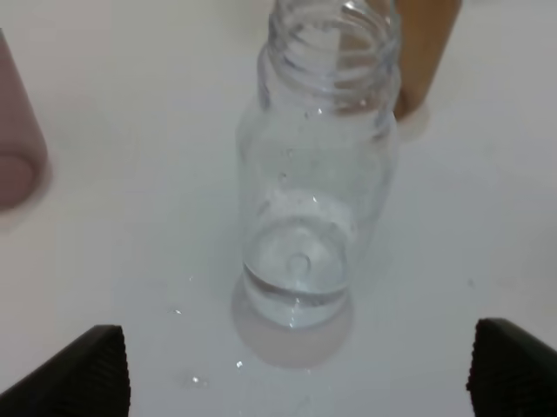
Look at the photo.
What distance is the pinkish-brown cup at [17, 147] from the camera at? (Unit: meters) The pinkish-brown cup at [17, 147] appears at a camera distance of 0.267 m.
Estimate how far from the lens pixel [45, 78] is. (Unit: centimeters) From where the picture was taken, pixel [45, 78] is about 33.4 cm away.
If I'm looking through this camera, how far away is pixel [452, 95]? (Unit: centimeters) The range from the camera to pixel [452, 95] is 34.6 cm.
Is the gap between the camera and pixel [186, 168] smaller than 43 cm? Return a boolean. true
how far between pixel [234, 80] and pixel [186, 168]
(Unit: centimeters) The 3D distance between pixel [234, 80] and pixel [186, 168] comes to 8.0 cm.
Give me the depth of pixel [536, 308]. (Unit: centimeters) Pixel [536, 308] has a depth from the camera of 25.3 cm.
